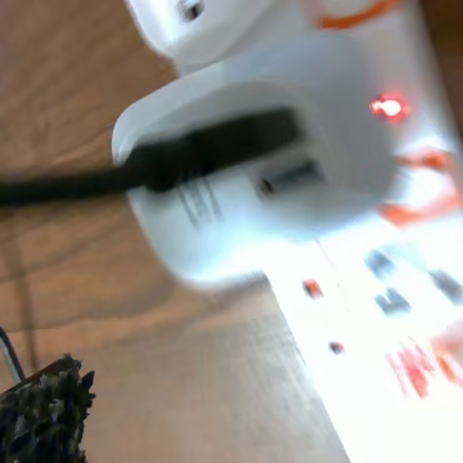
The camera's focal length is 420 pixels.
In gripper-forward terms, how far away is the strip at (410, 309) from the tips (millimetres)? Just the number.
33
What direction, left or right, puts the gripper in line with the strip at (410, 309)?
right
